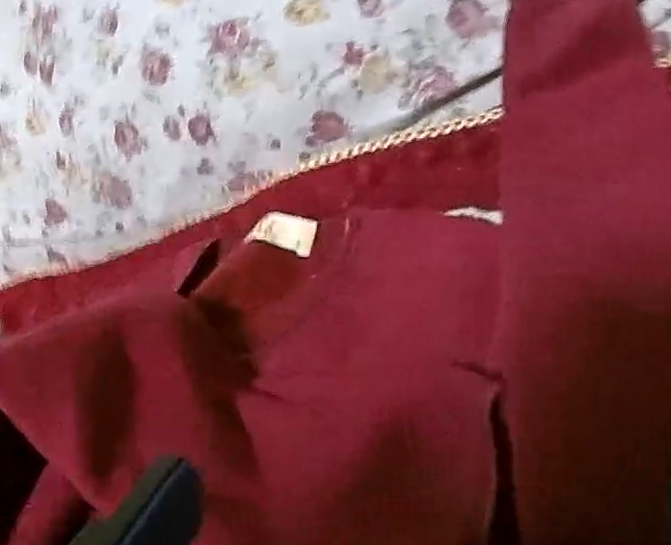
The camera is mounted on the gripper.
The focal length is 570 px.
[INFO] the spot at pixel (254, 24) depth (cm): 35.0
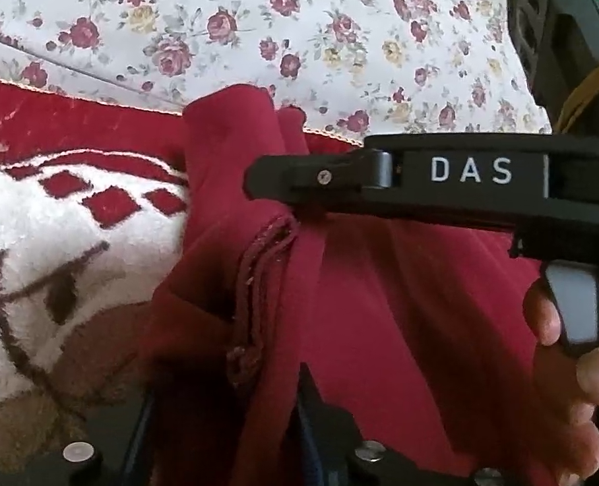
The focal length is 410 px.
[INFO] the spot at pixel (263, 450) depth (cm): 9.5
